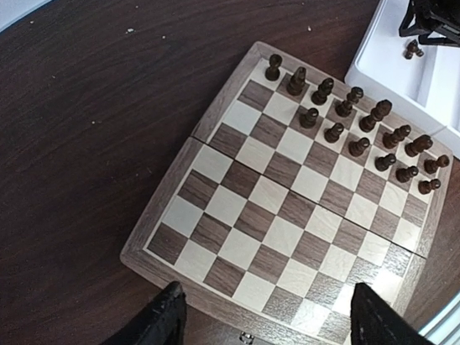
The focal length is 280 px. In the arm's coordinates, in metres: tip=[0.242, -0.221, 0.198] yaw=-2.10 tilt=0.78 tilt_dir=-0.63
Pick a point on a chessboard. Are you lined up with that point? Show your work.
Chessboard: at (264, 216)
Where the gripper would land if lowered straight down: (250, 269)
Offset right in the picture ~ 0.012 m
Offset up in the picture ~ 0.050 m
Picture right, in the arm's axes = (cos(yaw), sin(yaw)) = (cos(-2.10), sin(-2.10)) = (-0.505, -0.863)
Picture up, in the arm's axes = (-sin(yaw), cos(yaw)) = (0.863, -0.505)
Move = offset right * picture right + offset up * picture up = 0.012 * (-0.505, -0.863) + 0.050 * (0.863, -0.505) = (0.037, -0.036) m
Goal = tip + move = (0.242, -0.221) + (0.037, -0.036) = (0.279, -0.257) m
Length of the move = sqrt(0.037**2 + (-0.036)**2) = 0.052 m
Lined up (within 0.02 m)? 0.052 >= 0.02, so no
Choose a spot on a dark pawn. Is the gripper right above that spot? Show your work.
Dark pawn: at (272, 72)
Where the gripper would land if lowered straight down: (250, 269)
Offset right in the picture ~ 0.016 m
Offset up in the picture ~ 0.200 m
Picture right, in the arm's axes = (cos(yaw), sin(yaw)) = (cos(-2.10), sin(-2.10)) = (-0.505, -0.863)
Picture up, in the arm's axes = (-sin(yaw), cos(yaw)) = (0.863, -0.505)
Move = offset right * picture right + offset up * picture up = 0.016 * (-0.505, -0.863) + 0.200 * (0.863, -0.505) = (0.165, -0.115) m
Goal = tip + move = (0.242, -0.221) + (0.165, -0.115) = (0.407, -0.336) m
Length of the move = sqrt(0.165**2 + (-0.115)**2) = 0.201 m
Lined up (within 0.02 m)? 0.201 >= 0.02, so no
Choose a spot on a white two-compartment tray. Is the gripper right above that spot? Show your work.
White two-compartment tray: at (429, 89)
Where the gripper would land if lowered straight down: (250, 269)
Offset right in the picture ~ 0.235 m
Offset up in the picture ~ 0.215 m
Picture right, in the arm's axes = (cos(yaw), sin(yaw)) = (cos(-2.10), sin(-2.10)) = (-0.505, -0.863)
Picture up, in the arm's axes = (-sin(yaw), cos(yaw)) = (0.863, -0.505)
Move = offset right * picture right + offset up * picture up = 0.235 * (-0.505, -0.863) + 0.215 * (0.863, -0.505) = (0.067, -0.311) m
Goal = tip + move = (0.242, -0.221) + (0.067, -0.311) = (0.309, -0.532) m
Length of the move = sqrt(0.067**2 + (-0.311)**2) = 0.318 m
Lined up (within 0.02 m)? 0.318 >= 0.02, so no
